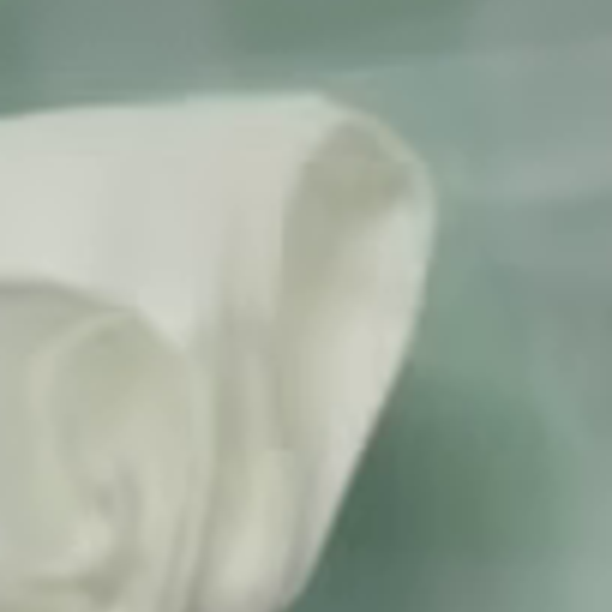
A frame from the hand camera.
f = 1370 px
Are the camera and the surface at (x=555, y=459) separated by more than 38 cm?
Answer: No
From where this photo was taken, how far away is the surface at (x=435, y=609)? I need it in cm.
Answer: About 20.8 cm
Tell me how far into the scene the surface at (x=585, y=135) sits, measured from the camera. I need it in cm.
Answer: About 18.0 cm
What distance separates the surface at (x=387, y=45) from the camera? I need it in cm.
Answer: About 19.1 cm
